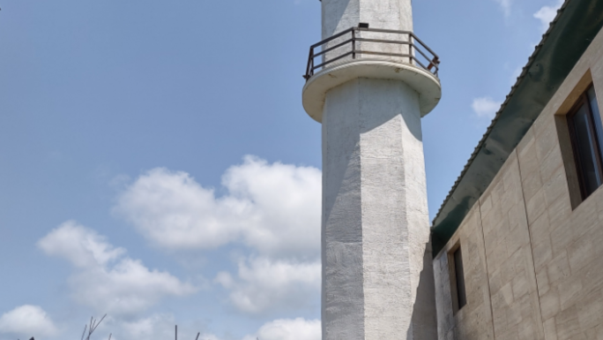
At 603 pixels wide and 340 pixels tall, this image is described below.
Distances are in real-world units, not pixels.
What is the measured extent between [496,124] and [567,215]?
3128 mm

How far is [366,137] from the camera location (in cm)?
1705

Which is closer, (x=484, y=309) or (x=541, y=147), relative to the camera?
(x=541, y=147)

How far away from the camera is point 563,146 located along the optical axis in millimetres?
9602

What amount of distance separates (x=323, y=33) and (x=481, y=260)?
31.0 feet

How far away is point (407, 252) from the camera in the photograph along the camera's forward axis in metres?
15.9

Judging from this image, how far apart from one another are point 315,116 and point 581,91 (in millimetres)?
11001

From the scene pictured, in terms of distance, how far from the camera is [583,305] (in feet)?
28.5

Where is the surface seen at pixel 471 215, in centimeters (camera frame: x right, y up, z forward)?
(396, -107, 1430)

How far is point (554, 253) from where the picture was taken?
31.7 ft

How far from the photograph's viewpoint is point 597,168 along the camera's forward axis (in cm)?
904

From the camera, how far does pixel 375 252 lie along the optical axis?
1576 cm

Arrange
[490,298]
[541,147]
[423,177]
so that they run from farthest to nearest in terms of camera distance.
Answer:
1. [423,177]
2. [490,298]
3. [541,147]

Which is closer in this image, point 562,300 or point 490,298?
point 562,300

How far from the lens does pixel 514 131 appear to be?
11.5 metres

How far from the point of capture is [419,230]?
54.0 ft

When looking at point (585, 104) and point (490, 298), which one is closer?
point (585, 104)

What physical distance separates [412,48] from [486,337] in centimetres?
892

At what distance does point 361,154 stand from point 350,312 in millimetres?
4309

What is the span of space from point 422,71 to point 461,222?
494cm

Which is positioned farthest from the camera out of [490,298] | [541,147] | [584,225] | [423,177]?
[423,177]

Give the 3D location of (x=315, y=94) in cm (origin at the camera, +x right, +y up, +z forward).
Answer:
(41, 230, 1859)

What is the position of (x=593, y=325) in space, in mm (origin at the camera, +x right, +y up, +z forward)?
(3989, -2118, 8359)
